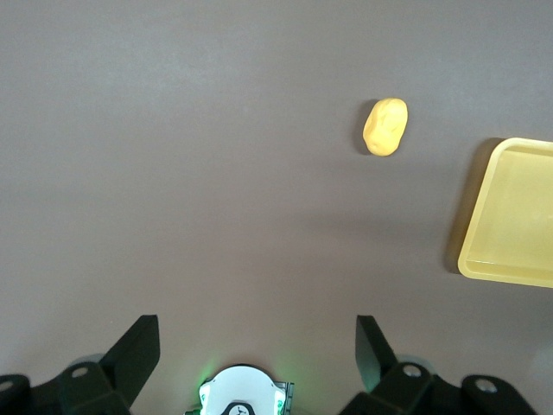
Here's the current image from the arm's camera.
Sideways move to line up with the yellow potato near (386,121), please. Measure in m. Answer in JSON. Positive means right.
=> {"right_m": 0.178}
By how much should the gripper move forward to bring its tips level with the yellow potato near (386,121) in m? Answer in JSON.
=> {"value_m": 0.376}
